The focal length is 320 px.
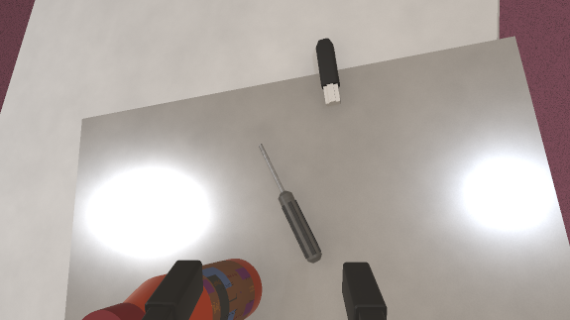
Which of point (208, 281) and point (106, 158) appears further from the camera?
point (106, 158)

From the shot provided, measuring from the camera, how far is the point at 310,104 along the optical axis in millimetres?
262

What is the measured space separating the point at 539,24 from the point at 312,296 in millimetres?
1156

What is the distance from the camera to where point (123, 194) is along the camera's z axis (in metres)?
0.30

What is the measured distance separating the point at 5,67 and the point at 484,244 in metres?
2.13

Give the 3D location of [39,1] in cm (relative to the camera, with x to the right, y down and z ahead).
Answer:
(-30.0, -19.4, 39.4)

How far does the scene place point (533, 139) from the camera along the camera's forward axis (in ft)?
0.69

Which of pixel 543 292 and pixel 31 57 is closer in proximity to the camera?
pixel 543 292

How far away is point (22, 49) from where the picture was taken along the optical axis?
1.263ft

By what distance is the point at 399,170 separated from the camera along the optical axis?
0.23m

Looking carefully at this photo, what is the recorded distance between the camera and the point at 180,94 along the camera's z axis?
1.001 feet

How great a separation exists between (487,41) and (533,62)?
93.0 centimetres

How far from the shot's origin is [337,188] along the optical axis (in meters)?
0.24

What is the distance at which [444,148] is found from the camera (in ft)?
0.74

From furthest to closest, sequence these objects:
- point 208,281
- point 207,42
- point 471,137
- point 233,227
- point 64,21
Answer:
1. point 64,21
2. point 207,42
3. point 233,227
4. point 471,137
5. point 208,281

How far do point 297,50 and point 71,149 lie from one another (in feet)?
0.82

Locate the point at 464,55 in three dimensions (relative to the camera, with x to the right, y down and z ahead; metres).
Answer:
(0.136, -0.079, 0.233)

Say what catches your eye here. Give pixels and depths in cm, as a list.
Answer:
- bottle (212, 311): 17.5 cm
- plug (328, 71): 24.9 cm
- screwdriver (295, 218): 23.5 cm
